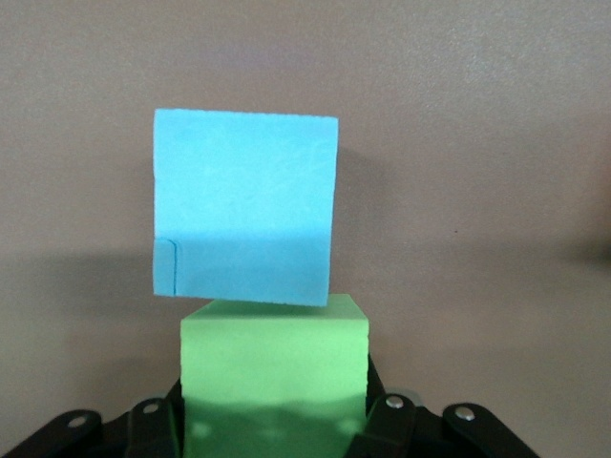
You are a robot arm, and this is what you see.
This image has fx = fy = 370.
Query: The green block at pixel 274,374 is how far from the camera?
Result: 11.4 cm from the camera.
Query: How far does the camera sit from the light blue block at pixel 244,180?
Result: 10.7 cm.
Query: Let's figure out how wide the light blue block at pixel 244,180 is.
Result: I'd estimate 5.2 cm.
